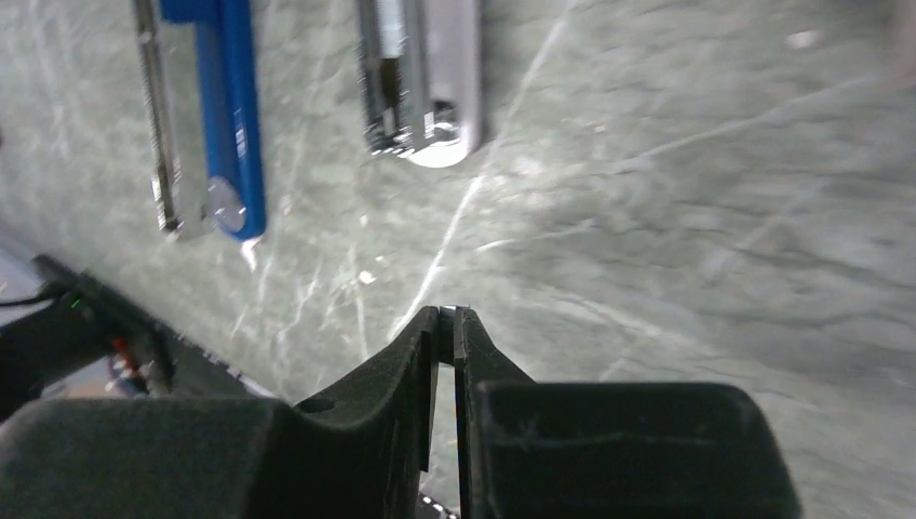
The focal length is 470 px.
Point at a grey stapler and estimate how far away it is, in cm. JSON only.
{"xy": [418, 32], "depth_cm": 12.0}
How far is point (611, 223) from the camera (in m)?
0.141
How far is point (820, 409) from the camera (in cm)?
13.2
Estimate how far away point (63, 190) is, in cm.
36.4
